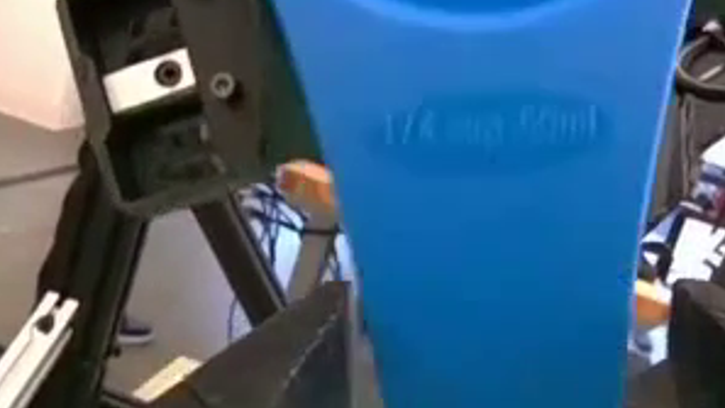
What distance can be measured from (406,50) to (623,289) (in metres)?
0.04

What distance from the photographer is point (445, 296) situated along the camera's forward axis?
0.09 meters

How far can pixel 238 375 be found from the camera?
0.08 meters

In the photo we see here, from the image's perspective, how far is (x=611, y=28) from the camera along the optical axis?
0.07 m

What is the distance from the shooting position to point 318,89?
76mm

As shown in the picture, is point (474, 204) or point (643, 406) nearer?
point (474, 204)

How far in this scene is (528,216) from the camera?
0.275 feet

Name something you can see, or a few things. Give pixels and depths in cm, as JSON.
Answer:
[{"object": "blue cup", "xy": [462, 47], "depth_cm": 7.1}]

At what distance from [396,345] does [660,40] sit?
48 mm

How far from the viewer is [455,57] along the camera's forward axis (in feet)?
0.24

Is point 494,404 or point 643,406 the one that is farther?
point 643,406

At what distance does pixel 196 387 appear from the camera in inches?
3.01

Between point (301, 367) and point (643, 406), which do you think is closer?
point (301, 367)

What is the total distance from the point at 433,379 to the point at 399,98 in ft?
0.13

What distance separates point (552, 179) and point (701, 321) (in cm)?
2.8

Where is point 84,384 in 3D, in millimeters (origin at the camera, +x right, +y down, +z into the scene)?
(-167, 110, 508)

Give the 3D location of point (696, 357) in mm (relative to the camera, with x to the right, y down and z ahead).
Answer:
(40, 19, 92)

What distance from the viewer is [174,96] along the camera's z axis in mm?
185
